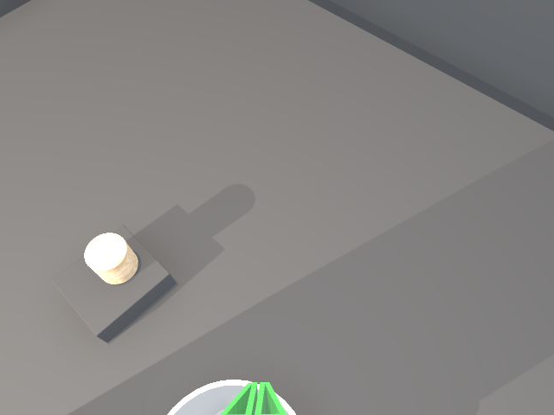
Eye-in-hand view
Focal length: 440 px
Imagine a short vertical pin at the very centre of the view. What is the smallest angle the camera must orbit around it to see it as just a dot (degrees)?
29 deg.
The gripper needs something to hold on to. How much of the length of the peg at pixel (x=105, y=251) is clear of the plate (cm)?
3 centimetres.
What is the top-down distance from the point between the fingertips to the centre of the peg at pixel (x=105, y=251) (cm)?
19 centimetres.
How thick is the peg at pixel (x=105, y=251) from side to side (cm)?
3 centimetres.
